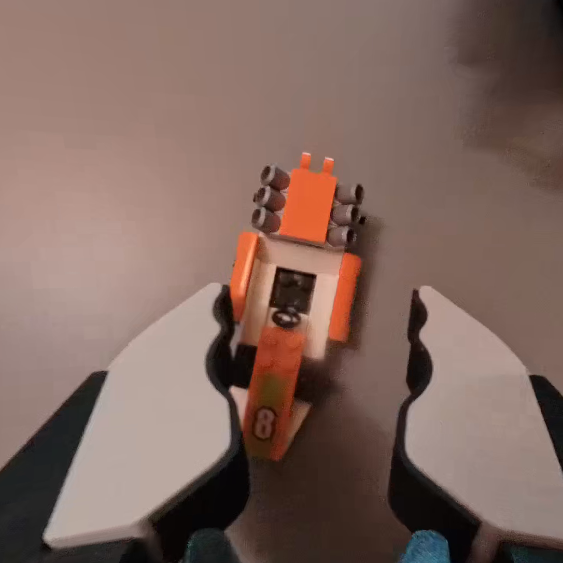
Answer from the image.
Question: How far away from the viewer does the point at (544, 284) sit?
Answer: roughly 164mm

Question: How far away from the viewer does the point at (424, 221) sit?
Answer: roughly 172mm

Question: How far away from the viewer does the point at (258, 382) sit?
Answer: roughly 149mm

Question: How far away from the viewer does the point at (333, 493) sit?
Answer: roughly 154mm

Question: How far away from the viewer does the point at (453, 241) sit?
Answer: roughly 170mm

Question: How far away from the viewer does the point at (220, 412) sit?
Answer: roughly 79mm

